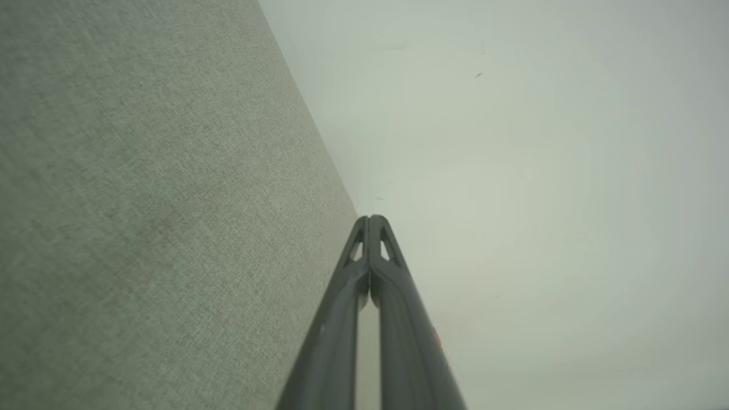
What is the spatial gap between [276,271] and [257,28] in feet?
0.952

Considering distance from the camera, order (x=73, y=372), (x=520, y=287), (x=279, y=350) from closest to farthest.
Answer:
(x=73, y=372) < (x=279, y=350) < (x=520, y=287)

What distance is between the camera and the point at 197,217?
16.5 centimetres

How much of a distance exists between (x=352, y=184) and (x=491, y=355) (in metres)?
0.681

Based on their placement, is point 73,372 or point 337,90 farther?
point 337,90

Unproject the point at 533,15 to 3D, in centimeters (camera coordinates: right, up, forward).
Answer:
(27.4, 30.6, 44.8)

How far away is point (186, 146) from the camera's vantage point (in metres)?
0.171

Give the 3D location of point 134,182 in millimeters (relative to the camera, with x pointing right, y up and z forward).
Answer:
(-114, 11, 137)

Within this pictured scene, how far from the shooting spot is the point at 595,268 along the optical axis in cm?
62.3

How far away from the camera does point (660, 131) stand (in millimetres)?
467

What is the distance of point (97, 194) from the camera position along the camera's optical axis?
12.1 centimetres

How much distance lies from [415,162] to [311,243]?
348mm

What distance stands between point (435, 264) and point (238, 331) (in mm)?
598

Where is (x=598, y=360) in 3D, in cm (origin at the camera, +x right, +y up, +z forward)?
(66.3, -43.9, 73.8)

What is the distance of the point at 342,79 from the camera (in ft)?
1.686

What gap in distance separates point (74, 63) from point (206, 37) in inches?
4.76

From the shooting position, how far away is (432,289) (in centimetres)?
74.9

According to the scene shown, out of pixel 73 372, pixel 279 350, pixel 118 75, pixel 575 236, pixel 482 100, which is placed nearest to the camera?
pixel 73 372

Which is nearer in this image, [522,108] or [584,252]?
[522,108]

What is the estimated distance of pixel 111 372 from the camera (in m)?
0.110

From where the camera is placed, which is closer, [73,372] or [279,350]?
[73,372]

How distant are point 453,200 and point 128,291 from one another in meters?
0.582

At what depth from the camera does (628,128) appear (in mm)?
480
